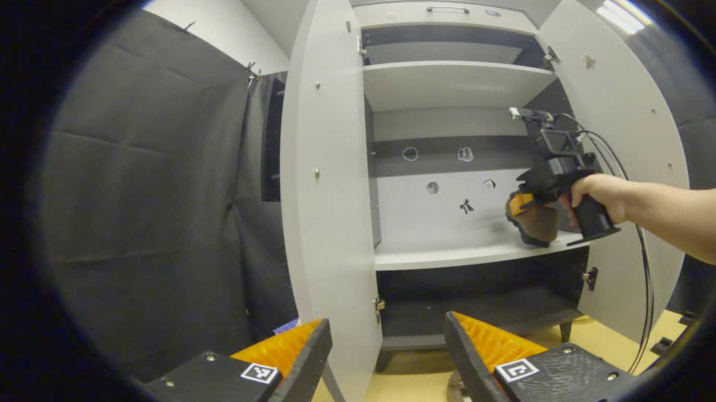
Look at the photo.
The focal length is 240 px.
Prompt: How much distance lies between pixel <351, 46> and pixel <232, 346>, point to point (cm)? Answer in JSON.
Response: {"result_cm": 134.2}

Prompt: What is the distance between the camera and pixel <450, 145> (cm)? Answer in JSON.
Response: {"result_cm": 66.0}

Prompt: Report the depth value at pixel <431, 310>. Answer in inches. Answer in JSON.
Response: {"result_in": 21.4}

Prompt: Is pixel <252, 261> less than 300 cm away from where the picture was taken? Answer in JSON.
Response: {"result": true}

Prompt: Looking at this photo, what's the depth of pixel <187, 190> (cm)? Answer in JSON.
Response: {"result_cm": 79.8}

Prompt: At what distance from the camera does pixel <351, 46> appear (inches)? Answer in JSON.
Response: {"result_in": 13.8}

